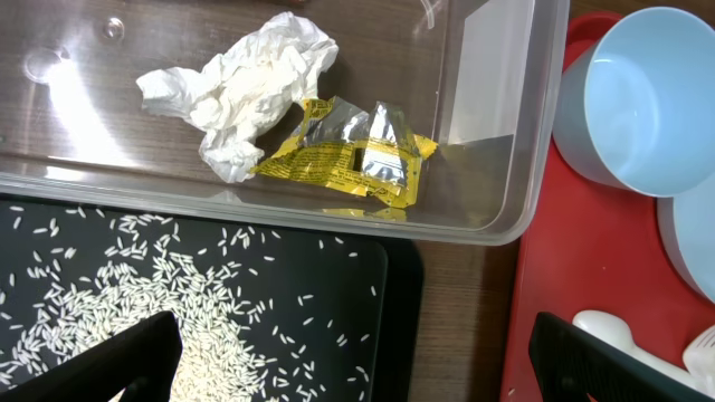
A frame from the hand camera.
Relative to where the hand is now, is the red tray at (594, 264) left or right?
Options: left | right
right
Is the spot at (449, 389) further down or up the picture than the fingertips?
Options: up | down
down
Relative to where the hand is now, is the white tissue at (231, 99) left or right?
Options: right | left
left
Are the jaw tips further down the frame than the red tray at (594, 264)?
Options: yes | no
yes
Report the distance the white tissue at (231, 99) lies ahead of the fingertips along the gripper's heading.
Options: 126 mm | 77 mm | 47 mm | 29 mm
126 mm
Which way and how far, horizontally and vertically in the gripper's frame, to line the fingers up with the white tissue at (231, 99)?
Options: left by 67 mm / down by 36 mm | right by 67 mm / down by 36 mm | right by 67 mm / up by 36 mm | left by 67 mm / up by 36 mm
left by 67 mm / up by 36 mm
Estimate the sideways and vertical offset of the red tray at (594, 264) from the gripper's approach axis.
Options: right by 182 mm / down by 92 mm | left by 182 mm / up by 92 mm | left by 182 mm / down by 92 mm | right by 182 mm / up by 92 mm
right by 182 mm / down by 92 mm
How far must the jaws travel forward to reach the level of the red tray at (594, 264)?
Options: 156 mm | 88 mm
156 mm
